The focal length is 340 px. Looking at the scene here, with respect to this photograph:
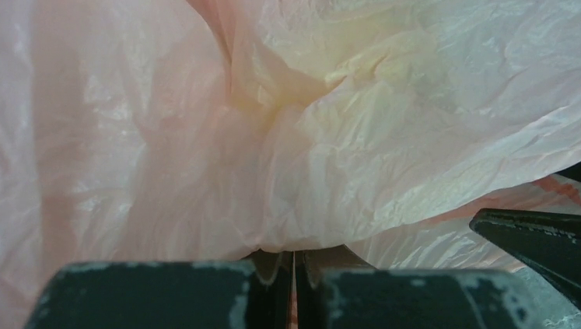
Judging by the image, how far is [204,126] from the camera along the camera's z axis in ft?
0.495

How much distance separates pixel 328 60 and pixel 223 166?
0.213 feet

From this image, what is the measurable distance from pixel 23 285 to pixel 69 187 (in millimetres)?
45

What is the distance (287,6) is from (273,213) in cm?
8.5

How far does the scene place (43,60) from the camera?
141mm

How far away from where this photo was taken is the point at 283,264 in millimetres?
78

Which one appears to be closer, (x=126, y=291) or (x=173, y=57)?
(x=126, y=291)

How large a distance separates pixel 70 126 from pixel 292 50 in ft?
0.330

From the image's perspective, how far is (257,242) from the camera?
97mm

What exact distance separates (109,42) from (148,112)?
32mm

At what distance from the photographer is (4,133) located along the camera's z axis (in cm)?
13.9

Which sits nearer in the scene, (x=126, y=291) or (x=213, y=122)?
(x=126, y=291)

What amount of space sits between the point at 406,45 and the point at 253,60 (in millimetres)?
69

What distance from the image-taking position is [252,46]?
142mm

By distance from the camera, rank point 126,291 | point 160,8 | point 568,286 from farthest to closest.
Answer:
1. point 160,8
2. point 568,286
3. point 126,291

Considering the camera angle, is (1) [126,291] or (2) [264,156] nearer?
(1) [126,291]

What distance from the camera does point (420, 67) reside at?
0.497ft

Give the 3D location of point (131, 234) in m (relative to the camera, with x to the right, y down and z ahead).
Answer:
(-0.071, 0.031, 0.153)

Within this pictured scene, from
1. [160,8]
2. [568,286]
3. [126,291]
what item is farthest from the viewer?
[160,8]

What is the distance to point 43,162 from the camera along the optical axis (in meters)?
0.146

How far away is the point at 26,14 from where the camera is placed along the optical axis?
0.138 metres

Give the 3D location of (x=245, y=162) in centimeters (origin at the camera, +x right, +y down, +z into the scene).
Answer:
(-1.9, -0.1, 14.5)

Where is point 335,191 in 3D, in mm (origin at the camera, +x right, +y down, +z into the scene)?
(18, 11, 131)
